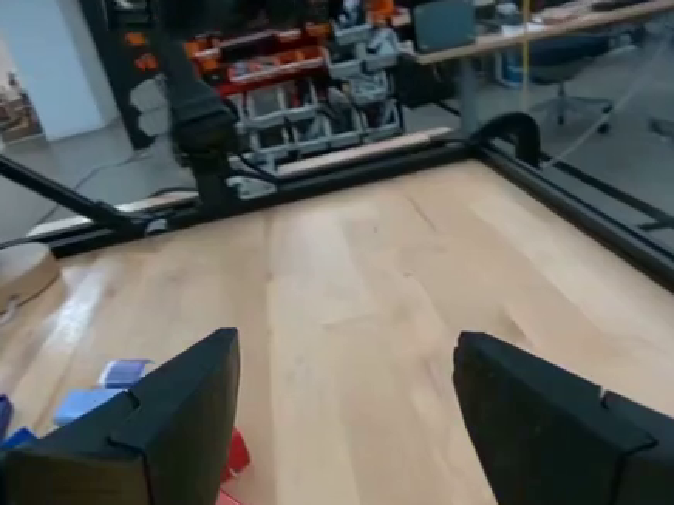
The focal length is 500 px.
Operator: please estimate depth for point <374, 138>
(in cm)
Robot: 241.9 cm
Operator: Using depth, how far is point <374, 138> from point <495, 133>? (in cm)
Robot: 174.7 cm
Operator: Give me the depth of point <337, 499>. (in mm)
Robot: 278 mm
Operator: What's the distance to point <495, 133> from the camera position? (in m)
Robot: 0.713 m
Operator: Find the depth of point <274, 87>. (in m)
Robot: 2.355 m
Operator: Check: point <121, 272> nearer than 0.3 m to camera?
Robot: no
